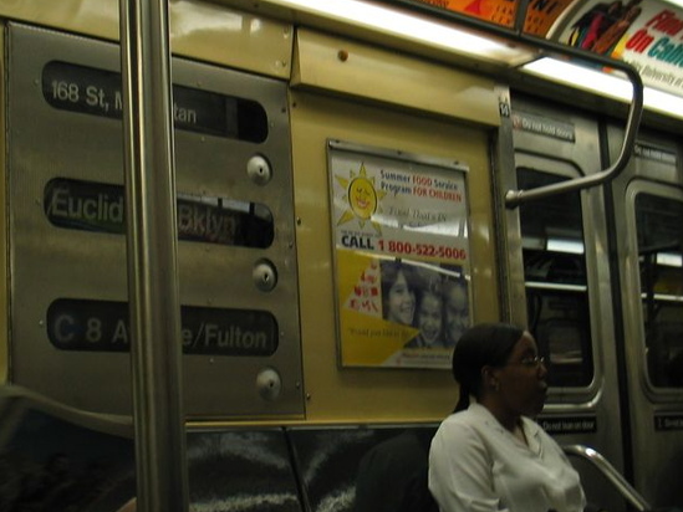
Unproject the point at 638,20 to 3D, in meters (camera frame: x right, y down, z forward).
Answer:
(1.21, -0.96, 4.82)

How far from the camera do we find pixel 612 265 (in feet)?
16.5

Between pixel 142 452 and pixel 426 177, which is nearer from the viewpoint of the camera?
pixel 142 452

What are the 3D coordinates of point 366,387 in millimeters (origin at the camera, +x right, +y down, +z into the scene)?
(81, 430, 3786)

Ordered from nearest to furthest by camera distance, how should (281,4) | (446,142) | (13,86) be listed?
(13,86)
(281,4)
(446,142)

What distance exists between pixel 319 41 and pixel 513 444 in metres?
1.44

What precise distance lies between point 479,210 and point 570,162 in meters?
0.72

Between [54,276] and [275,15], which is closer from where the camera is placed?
[54,276]

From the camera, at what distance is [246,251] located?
348cm

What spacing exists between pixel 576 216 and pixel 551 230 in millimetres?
203

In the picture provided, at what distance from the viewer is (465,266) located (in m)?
4.24

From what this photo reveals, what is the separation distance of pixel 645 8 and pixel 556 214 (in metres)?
0.92

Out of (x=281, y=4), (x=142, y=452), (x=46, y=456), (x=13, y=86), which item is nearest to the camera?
(x=142, y=452)

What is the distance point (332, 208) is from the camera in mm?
3789

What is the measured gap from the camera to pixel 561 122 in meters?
4.84

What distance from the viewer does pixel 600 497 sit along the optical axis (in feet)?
14.9

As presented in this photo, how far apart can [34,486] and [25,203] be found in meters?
1.43

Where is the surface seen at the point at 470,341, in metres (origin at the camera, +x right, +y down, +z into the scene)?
(0.40, 0.27, 3.63)

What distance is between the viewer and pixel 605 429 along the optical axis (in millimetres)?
4783

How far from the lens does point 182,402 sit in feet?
3.05

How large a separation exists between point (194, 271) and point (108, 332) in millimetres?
375

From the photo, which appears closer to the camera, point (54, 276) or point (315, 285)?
point (54, 276)

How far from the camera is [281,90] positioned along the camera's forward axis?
3692mm
